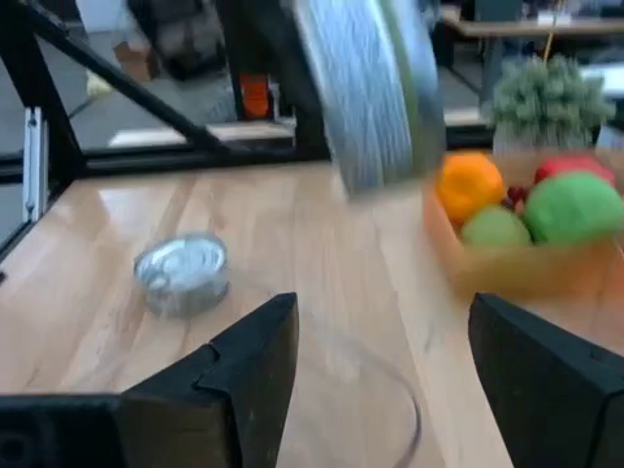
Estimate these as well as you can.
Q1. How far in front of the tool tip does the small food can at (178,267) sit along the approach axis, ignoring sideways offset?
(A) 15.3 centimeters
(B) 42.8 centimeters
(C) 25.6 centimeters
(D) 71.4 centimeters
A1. (C)

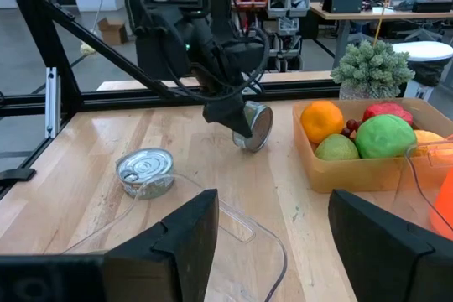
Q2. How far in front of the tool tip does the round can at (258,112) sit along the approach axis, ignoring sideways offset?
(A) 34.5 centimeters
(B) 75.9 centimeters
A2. (A)

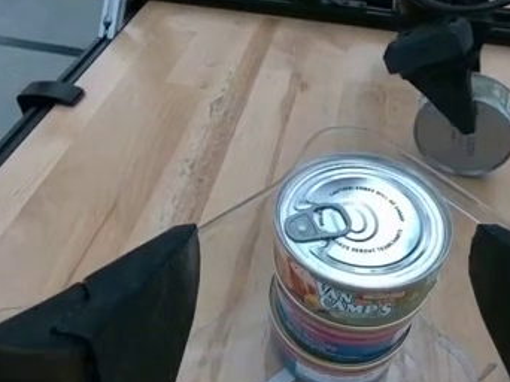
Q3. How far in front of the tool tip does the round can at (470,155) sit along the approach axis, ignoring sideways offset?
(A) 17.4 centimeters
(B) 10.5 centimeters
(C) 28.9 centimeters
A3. (C)

